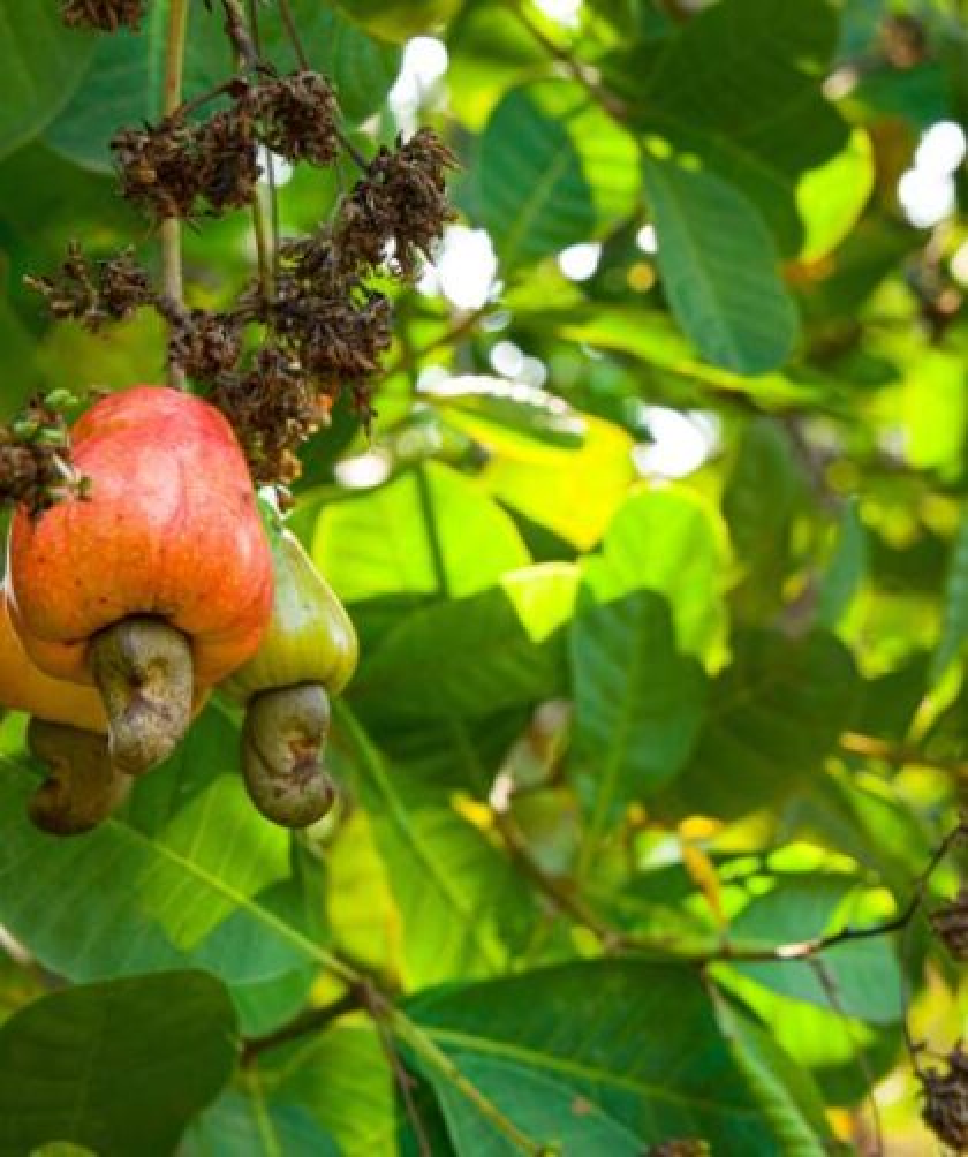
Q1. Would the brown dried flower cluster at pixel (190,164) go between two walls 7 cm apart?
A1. Yes

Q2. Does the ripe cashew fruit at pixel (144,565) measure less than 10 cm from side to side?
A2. Yes

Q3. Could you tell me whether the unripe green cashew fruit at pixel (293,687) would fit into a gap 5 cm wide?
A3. Yes

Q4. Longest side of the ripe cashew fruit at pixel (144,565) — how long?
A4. Around 9.7 cm long.

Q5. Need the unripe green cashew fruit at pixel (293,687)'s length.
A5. About 7.8 cm, I think.

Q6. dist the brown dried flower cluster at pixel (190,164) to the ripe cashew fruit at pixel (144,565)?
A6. Somewhere around 12.6 cm.

